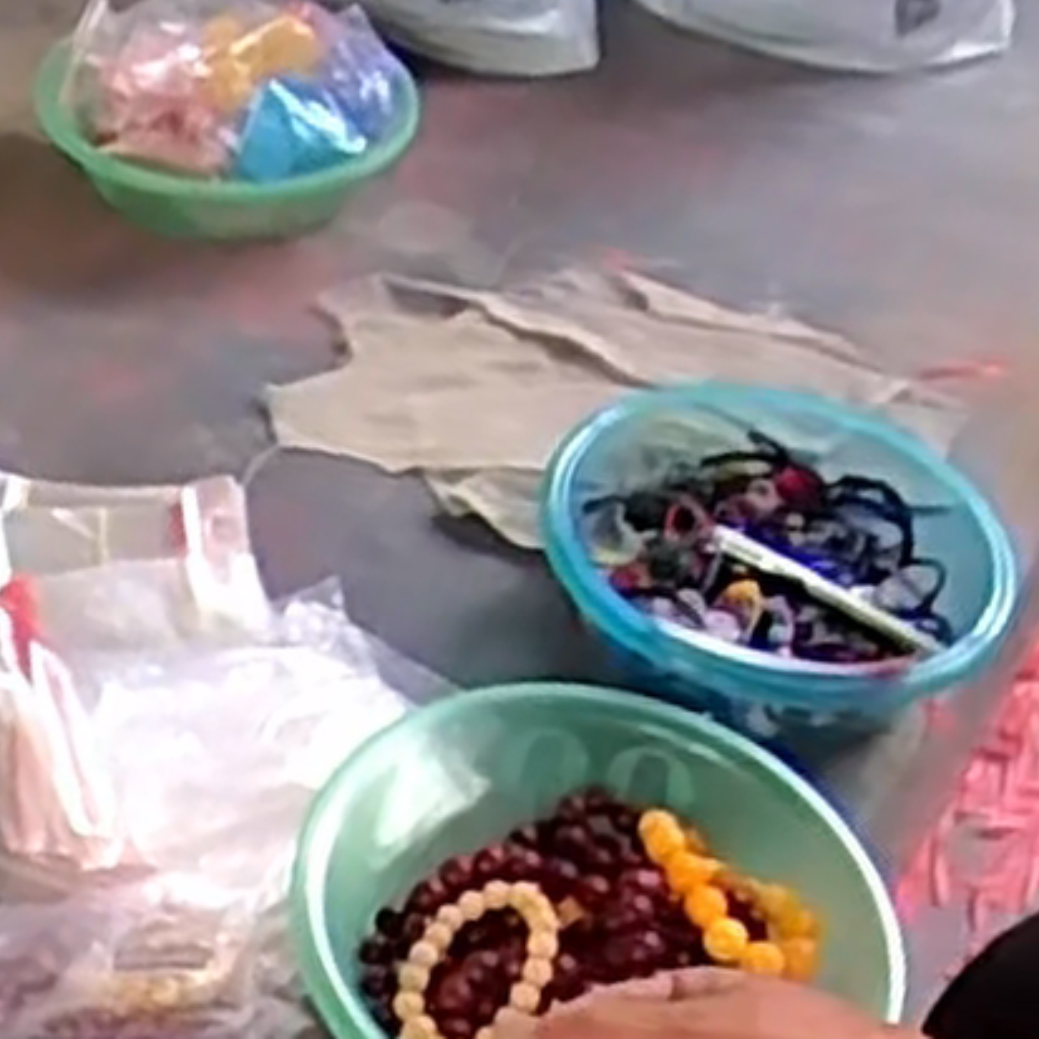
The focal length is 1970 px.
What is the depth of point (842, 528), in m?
0.962
